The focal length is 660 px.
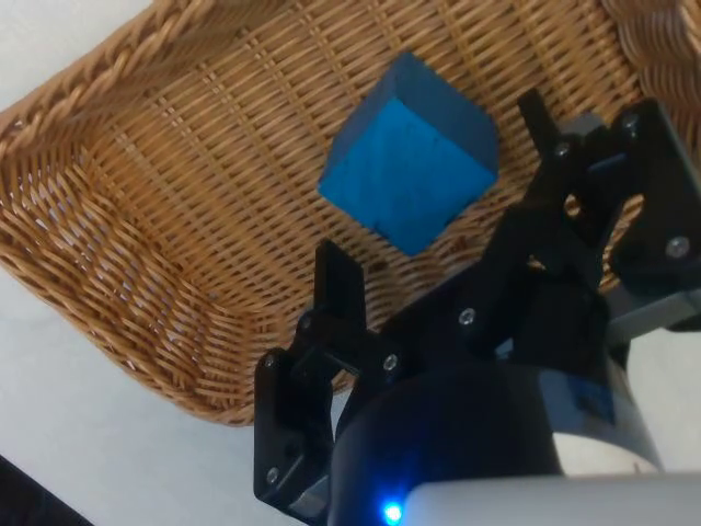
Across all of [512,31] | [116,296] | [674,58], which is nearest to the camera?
[674,58]

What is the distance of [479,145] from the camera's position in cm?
25.0

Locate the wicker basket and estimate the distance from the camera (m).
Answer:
[133,220], 0.339 m

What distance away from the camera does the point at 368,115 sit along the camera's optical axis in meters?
0.248

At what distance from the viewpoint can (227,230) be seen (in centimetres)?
33.7

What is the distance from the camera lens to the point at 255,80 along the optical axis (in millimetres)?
287

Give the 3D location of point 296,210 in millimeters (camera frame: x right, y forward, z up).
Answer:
(-28, 324, 31)

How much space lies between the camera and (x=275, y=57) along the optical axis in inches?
11.02

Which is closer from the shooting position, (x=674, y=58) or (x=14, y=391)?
(x=674, y=58)

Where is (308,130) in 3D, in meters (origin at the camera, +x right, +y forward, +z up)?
(-0.020, 0.297, 0.064)

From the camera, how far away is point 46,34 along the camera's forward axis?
0.297 meters

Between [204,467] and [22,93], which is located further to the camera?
[204,467]

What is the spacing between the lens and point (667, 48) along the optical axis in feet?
0.754

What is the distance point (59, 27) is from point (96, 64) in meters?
0.077

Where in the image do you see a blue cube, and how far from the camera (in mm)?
[411, 167], 241 mm

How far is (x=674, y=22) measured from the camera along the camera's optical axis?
0.706ft

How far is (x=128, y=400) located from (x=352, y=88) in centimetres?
28.1

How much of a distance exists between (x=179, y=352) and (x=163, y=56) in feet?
0.530

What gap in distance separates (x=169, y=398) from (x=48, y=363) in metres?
0.139
